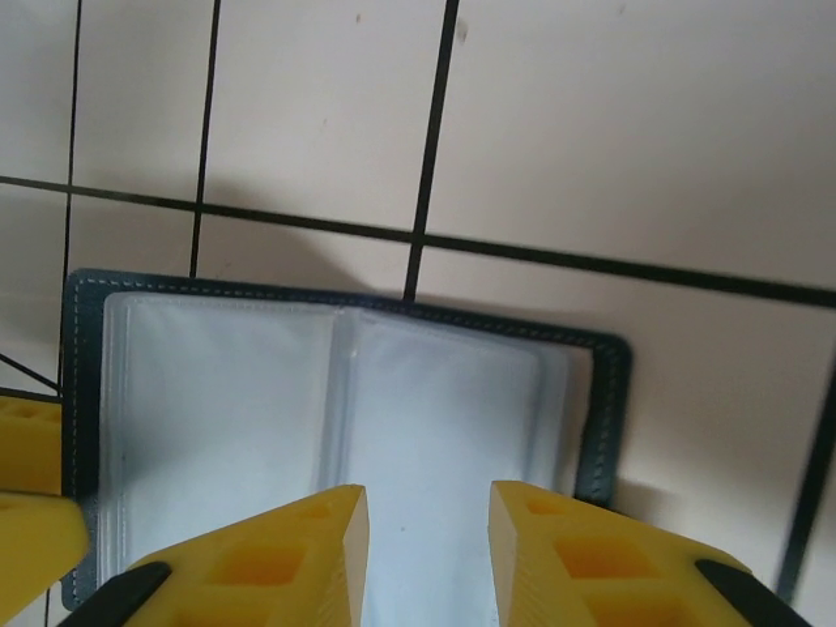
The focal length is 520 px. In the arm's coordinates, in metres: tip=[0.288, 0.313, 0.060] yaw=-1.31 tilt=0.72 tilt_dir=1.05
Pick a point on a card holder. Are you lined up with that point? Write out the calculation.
Card holder: at (230, 401)
Going straight down, the gripper lands at: (510, 461)
Error right in the image ≈ -0.077 m
Error up in the image ≈ 0.012 m
Image right, in the arm's axes = (cos(yaw), sin(yaw)) = (cos(-1.31), sin(-1.31)) = (0.258, -0.966)
Image up, in the arm's axes = (-sin(yaw), cos(yaw)) = (0.966, 0.258)
Move = error right * image right + error up * image up = -0.077 * (0.258, -0.966) + 0.012 * (0.966, 0.258) = (-0.008, 0.077) m
Goal = tip + move = (0.288, 0.313) + (-0.008, 0.077) = (0.280, 0.390) m
Length of the move = sqrt((-0.008)^2 + 0.077^2) = 0.077 m
Lined up (within 0.02 m)? 0.077 >= 0.02, so no
